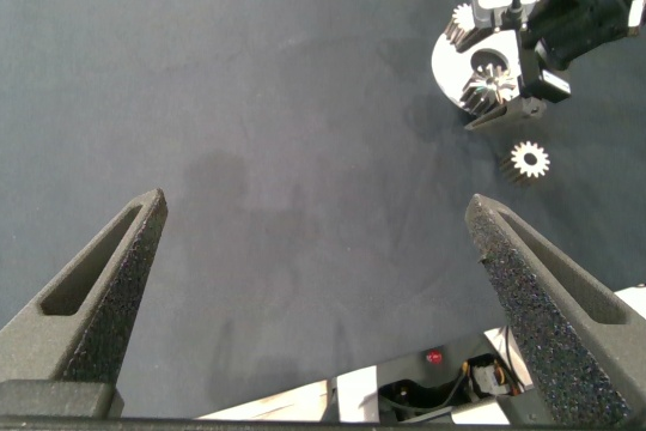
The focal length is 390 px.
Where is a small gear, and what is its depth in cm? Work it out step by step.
Location: (525, 167)
Edges: (510, 180), (542, 148)
Span in the image = sqrt((542 - 510)^2 + (180 - 148)^2) = 45 px
Real span ≈ 4.6 cm
Depth = focal length * real span / span in the image = 390 * 4.6 / 45 = 39.9 cm
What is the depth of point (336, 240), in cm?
40.1
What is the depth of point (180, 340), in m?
0.364
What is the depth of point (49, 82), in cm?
43.8
